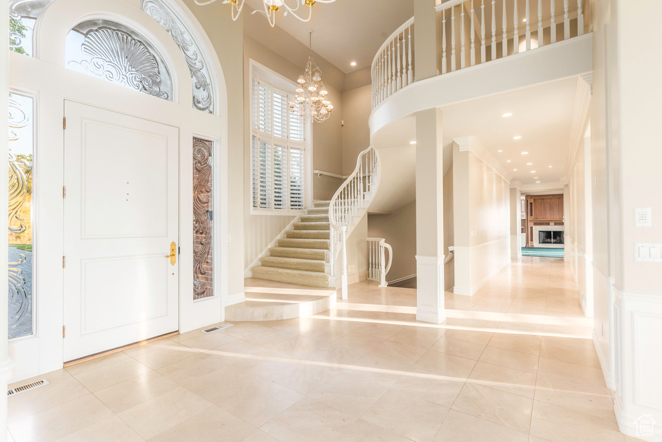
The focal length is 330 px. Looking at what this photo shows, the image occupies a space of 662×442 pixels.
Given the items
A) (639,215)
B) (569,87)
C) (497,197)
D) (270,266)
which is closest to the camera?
(639,215)

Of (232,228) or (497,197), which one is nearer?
(232,228)

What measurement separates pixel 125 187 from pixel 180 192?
59 centimetres

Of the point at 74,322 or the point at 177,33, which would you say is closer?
the point at 74,322

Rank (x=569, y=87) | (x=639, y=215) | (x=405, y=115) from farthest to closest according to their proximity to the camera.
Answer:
1. (x=405, y=115)
2. (x=569, y=87)
3. (x=639, y=215)

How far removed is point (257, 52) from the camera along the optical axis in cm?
714

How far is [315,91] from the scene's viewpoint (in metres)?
6.20

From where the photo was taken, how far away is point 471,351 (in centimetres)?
339

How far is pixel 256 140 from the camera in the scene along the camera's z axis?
7219 mm

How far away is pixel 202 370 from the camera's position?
2.94m

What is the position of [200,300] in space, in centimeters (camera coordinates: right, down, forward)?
(-163, 99, 410)

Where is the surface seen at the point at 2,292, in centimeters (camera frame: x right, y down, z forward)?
(-135, 29, 135)

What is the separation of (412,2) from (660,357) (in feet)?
23.5

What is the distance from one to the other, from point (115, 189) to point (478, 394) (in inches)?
150

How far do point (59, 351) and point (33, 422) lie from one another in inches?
36.4

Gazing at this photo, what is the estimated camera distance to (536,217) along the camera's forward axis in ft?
59.8

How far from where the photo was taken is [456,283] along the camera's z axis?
614 cm

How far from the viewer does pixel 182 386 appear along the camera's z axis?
2650mm

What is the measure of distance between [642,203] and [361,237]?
531cm

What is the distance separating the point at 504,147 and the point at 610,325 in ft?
15.1

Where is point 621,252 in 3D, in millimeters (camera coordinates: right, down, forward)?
(1873, 200, 2115)

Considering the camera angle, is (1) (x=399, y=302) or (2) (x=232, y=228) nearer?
(2) (x=232, y=228)

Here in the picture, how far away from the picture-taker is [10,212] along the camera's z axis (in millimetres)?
2732
